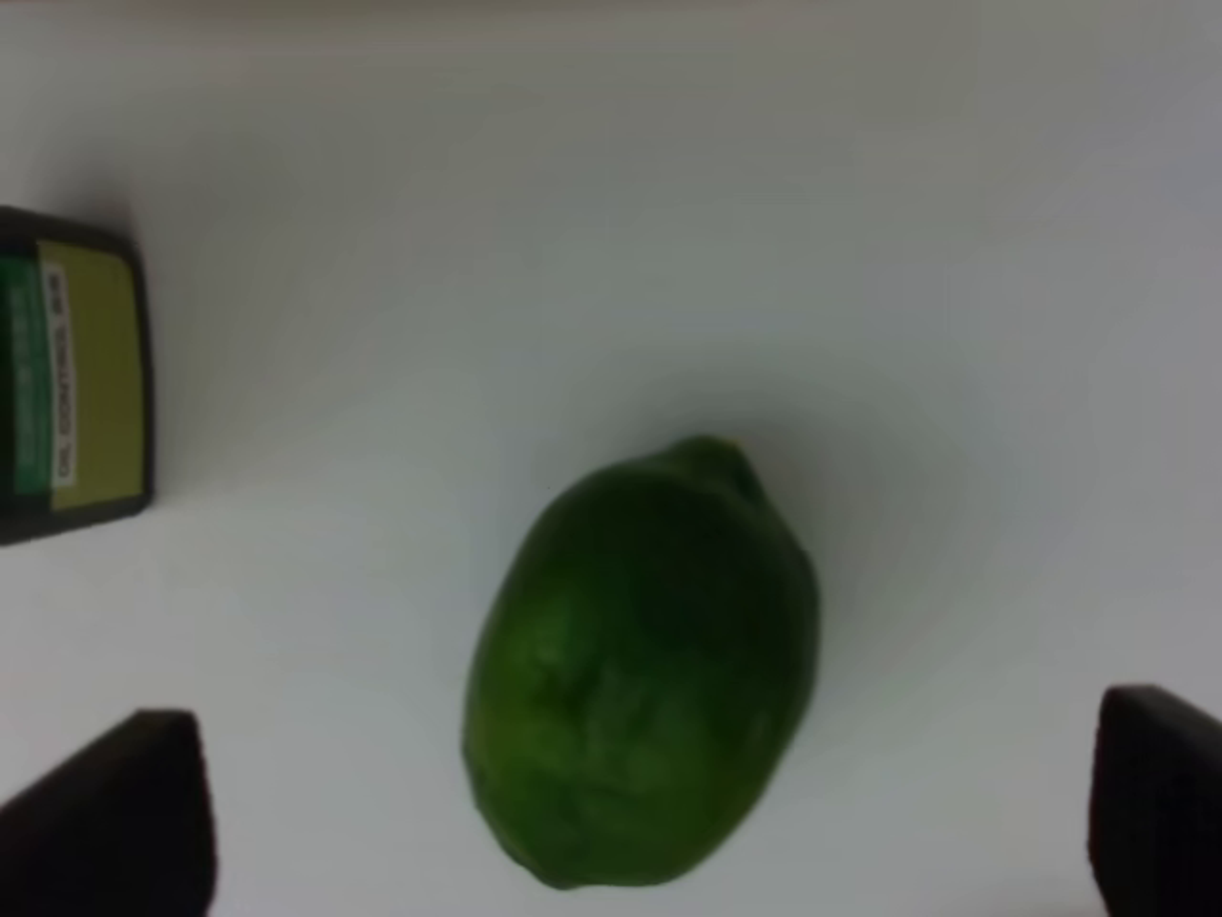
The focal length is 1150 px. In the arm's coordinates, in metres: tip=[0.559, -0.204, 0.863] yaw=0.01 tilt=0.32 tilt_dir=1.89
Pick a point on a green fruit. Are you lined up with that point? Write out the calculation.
Green fruit: pixel (642, 663)
Where the gripper would land: (679, 598)
Offset right in the image: about -0.006 m
Offset up in the image: about -0.012 m
Image right, in the arm's axes = (cos(yaw), sin(yaw)) = (cos(0.01), sin(0.01)) = (1.000, 0.010)
Image up, in the arm's axes = (-sin(yaw), cos(yaw)) = (-0.010, 1.000)
Move = offset right * image right + offset up * image up = -0.006 * (1.000, 0.010) + (-0.012) * (-0.010, 1.000) = (-0.006, -0.012) m
Target = tip + move = (0.559, -0.204) + (-0.006, -0.012) = (0.553, -0.216) m
Length of the move = sqrt((-0.006)^2 + (-0.012)^2) = 0.013 m
Lined up (within 0.02 m)? 0.013 < 0.02, so yes
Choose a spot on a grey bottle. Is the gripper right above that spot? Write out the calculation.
Grey bottle: pixel (65, 377)
Where the gripper would land: (679, 598)
Offset right in the image: about -0.123 m
Offset up in the image: about 0.038 m
Image right, in the arm's axes = (cos(yaw), sin(yaw)) = (cos(0.01), sin(0.01)) = (1.000, 0.010)
Image up, in the arm's axes = (-sin(yaw), cos(yaw)) = (-0.010, 1.000)
Move = offset right * image right + offset up * image up = -0.123 * (1.000, 0.010) + 0.038 * (-0.010, 1.000) = (-0.123, 0.037) m
Target = tip + move = (0.559, -0.204) + (-0.123, 0.037) = (0.436, -0.167) m
Length of the move = sqrt((-0.123)^2 + 0.037^2) = 0.128 m
Lined up (within 0.02 m)? 0.128 >= 0.02, so no
